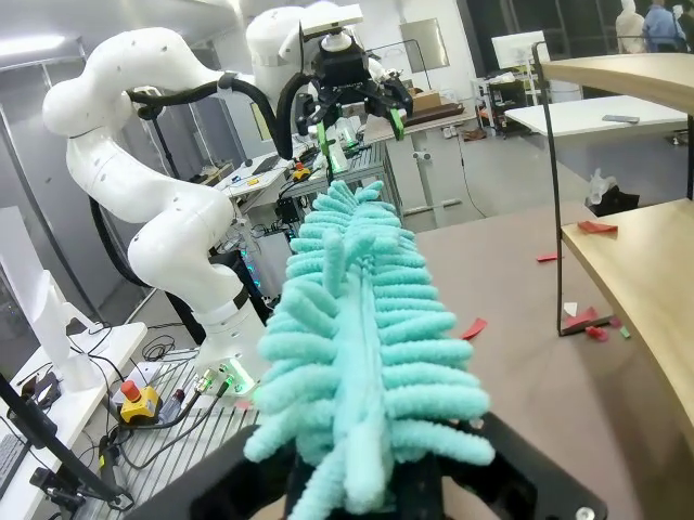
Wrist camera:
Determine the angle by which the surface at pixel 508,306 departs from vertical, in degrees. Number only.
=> 90
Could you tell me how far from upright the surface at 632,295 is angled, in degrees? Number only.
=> 88
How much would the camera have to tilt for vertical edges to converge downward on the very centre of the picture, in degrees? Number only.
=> 63
